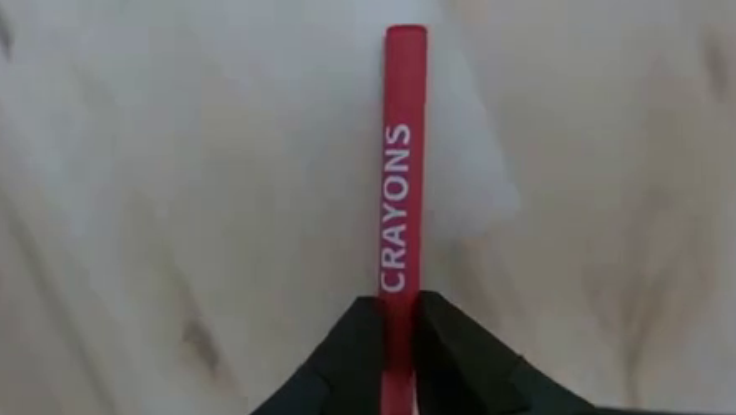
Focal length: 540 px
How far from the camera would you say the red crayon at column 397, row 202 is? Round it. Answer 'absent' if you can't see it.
0.10m

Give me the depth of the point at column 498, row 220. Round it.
0.12m

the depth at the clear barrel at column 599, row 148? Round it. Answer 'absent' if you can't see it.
absent

